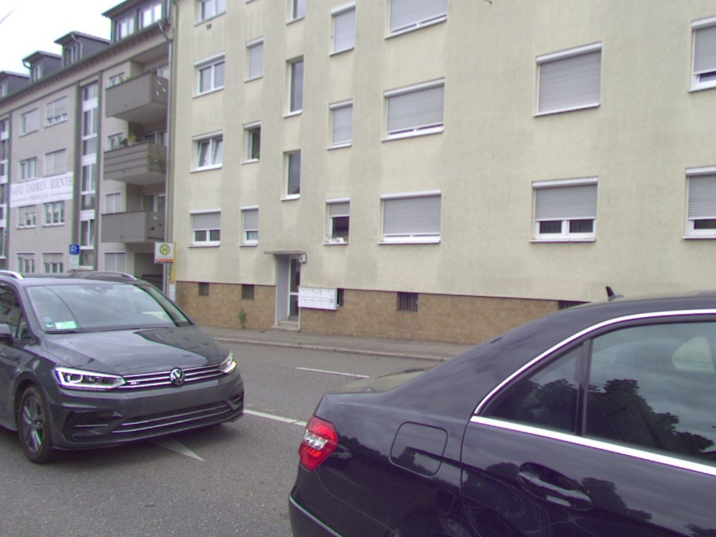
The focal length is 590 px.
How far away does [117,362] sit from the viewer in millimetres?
5142

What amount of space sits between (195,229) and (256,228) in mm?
3932

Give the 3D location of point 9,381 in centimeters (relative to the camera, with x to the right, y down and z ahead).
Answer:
(-305, 97, 554)

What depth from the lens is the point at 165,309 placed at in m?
6.69

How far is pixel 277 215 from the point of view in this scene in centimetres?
2043

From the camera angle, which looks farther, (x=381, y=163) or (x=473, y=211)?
(x=381, y=163)

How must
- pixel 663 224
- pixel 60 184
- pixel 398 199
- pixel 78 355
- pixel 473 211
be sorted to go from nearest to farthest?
1. pixel 78 355
2. pixel 663 224
3. pixel 473 211
4. pixel 398 199
5. pixel 60 184

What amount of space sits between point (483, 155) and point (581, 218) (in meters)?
3.07

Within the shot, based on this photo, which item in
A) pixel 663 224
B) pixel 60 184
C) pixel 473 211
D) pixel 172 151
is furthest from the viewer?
pixel 60 184

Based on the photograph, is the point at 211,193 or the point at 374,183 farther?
the point at 211,193

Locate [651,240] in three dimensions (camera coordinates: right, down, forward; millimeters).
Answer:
(6078, -559, 11679)

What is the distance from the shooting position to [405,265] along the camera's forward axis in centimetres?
1638

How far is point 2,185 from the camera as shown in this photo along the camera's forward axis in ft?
135

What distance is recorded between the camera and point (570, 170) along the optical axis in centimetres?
1301

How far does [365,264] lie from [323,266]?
1841 millimetres

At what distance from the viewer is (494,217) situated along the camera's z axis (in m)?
14.4

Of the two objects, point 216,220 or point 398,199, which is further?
point 216,220

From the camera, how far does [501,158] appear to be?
14.3 metres

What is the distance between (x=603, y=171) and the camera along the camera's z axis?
12.5 m

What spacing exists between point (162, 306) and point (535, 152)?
32.3ft

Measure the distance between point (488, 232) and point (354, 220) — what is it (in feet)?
15.5

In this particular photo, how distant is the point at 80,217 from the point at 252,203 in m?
15.2

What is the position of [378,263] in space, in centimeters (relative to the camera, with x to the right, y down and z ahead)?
(63, -13, 1709)
